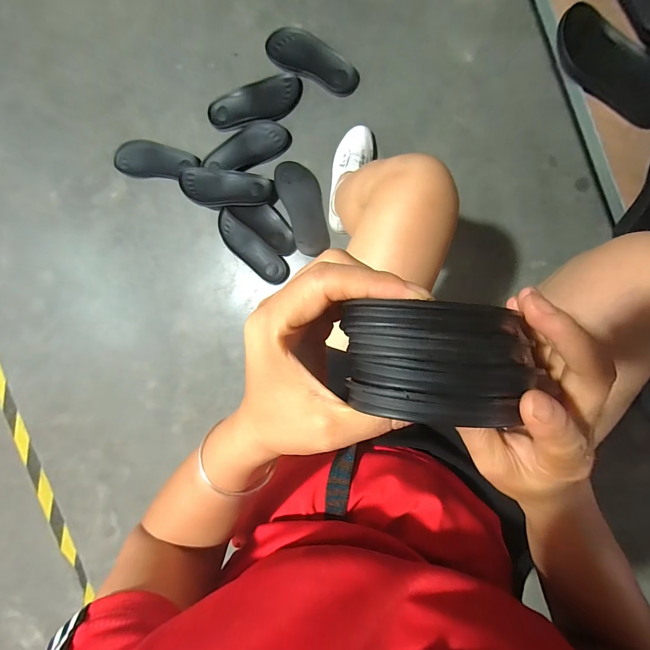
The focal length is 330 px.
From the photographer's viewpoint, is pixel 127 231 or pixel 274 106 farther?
pixel 127 231

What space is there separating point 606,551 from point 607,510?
2.523 feet

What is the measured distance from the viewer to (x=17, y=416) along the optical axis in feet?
3.104

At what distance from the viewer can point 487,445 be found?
0.648 ft

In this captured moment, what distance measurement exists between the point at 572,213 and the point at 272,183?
69.0cm

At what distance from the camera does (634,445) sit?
0.765 metres

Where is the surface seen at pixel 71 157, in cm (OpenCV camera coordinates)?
(-65.7, -43.4, 85.1)

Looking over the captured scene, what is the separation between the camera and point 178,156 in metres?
0.828

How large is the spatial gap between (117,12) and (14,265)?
0.711 metres

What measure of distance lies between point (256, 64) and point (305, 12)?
177 mm

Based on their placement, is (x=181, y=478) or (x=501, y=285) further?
(x=501, y=285)

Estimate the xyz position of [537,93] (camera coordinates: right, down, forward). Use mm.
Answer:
(465, -506, 718)

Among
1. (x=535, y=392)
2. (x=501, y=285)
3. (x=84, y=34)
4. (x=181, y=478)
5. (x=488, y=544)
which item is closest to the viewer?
(x=535, y=392)

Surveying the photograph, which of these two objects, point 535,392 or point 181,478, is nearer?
point 535,392

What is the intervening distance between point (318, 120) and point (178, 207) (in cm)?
41.3

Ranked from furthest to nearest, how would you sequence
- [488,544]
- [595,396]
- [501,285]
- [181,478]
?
[501,285] > [488,544] > [181,478] > [595,396]

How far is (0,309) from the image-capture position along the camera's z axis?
3.022 feet

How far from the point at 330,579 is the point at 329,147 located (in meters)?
0.830

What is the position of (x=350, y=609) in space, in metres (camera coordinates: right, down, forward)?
(0.016, 0.180, 0.208)

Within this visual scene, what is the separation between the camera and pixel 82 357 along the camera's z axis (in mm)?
908

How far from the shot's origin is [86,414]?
3.017ft

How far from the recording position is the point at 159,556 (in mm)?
250

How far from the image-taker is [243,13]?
811mm
